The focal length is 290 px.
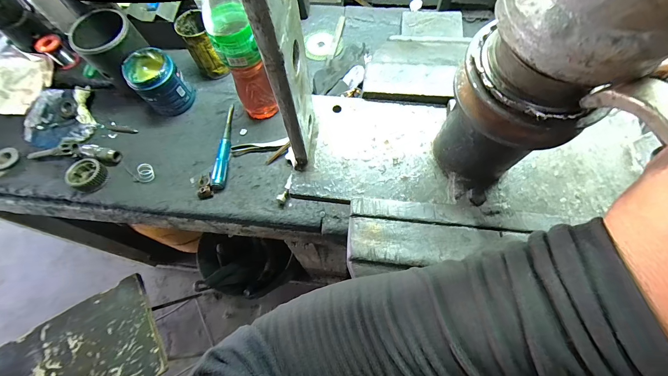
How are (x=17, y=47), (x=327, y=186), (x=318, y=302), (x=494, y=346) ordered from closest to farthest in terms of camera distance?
(x=494, y=346), (x=318, y=302), (x=327, y=186), (x=17, y=47)

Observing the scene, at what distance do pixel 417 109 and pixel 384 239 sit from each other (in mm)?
133

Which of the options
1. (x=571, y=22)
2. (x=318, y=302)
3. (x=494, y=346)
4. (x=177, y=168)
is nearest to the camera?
(x=571, y=22)

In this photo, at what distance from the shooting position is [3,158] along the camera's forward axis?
59.9cm

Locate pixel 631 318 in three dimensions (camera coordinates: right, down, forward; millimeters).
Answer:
(107, 47, 104)

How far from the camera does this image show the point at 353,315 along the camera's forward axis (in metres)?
0.167

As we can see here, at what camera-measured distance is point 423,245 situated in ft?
0.709

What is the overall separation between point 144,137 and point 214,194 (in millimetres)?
225

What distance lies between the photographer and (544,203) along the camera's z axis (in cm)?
23.8

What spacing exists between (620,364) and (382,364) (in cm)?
9.8

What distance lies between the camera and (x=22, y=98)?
647mm

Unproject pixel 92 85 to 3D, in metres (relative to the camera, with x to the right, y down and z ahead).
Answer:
(-0.556, -0.236, 0.662)

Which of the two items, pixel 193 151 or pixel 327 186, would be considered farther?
pixel 193 151

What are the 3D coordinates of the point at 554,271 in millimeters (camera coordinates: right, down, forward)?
(94, 36, 122)

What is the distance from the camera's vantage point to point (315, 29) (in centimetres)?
71.8

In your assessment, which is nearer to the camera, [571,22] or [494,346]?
[571,22]

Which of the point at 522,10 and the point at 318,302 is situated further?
the point at 318,302

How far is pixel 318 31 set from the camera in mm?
717

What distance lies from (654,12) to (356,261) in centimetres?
19.0

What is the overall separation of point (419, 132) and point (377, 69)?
8.1 cm

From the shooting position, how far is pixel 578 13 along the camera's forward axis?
10.6 centimetres

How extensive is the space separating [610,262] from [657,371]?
3.8cm

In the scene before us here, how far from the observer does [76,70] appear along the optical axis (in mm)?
675
